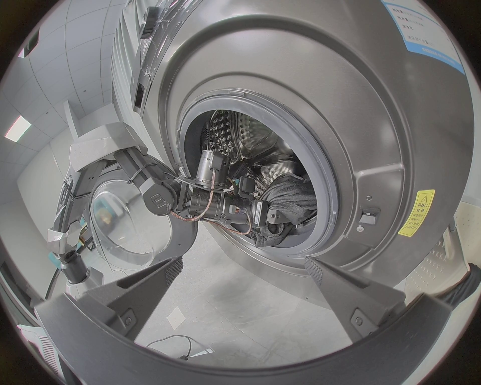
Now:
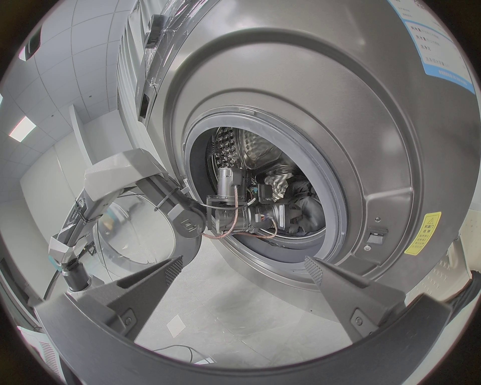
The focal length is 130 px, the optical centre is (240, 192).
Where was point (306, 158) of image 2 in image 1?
[294, 135]
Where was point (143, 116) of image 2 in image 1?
[138, 106]
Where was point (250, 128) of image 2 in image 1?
[241, 109]
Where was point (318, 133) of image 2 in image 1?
[305, 111]
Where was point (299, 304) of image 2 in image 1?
[295, 292]
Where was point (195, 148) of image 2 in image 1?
[189, 135]
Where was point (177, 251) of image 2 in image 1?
[173, 240]
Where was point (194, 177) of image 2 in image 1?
[189, 165]
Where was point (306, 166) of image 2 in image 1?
[294, 143]
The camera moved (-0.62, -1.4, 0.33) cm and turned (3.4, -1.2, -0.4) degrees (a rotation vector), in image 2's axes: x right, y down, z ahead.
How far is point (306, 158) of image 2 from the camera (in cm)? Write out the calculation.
Same point in image 1: (294, 135)
Lens distortion: too large to triangulate
Depth ≈ 10.1 cm
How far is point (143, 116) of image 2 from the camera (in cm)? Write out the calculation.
Same point in image 1: (138, 106)
Lens distortion: too large to triangulate
Depth ≈ 28.0 cm
